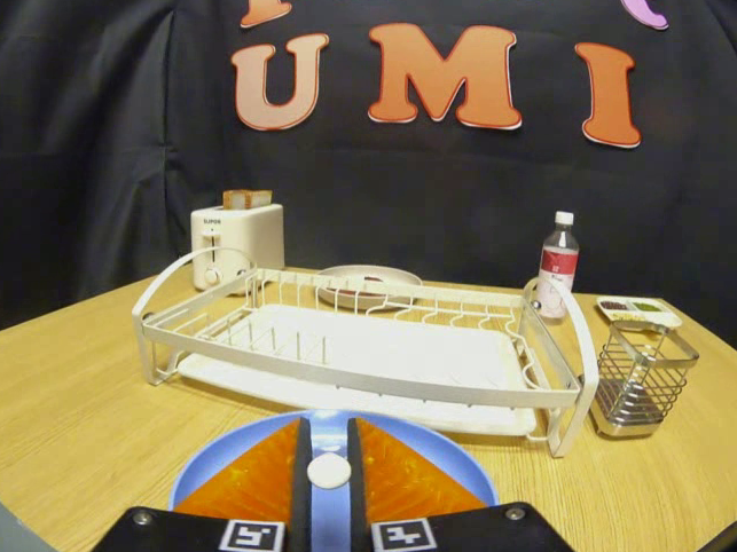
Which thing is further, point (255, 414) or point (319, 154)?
point (319, 154)

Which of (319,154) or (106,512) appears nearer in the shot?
(106,512)

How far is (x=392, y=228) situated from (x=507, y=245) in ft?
0.900

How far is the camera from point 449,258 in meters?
0.866

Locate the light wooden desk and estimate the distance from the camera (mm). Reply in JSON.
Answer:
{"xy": [63, 414], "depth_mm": 255}

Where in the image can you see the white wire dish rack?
(361, 356)

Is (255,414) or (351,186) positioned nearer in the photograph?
(255,414)

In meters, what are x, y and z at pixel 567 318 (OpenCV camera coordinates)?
(0.338, 0.083, 0.567)

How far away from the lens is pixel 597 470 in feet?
0.694

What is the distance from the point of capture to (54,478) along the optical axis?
168 millimetres

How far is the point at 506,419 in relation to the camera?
28.7 centimetres

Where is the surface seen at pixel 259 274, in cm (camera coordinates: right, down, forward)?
(-16.4, -0.3, 55.2)

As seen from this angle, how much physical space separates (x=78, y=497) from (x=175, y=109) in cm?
115.4

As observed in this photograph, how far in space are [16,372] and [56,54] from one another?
885 millimetres

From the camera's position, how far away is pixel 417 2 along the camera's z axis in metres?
0.694

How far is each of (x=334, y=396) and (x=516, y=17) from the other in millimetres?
982

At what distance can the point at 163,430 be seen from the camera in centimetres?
26.8

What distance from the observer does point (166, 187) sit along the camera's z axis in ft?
3.279

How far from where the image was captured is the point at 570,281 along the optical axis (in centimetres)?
52.3
